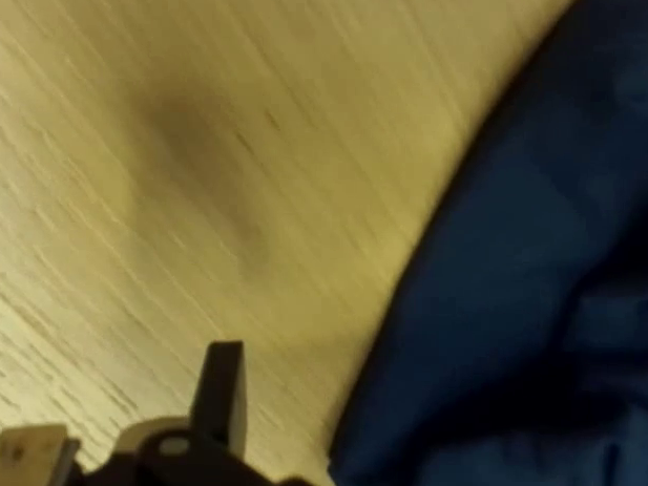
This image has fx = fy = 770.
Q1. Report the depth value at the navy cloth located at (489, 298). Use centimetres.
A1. Maybe 20.5 cm.

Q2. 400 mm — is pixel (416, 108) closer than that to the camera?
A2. Yes.

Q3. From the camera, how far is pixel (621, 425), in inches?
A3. Somewhere near 7.7 in.

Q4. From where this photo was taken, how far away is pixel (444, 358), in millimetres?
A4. Looks like 209 mm.

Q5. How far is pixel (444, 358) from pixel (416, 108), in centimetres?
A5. Around 6.7 cm, point to point.

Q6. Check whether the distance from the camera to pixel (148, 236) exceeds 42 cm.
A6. No.

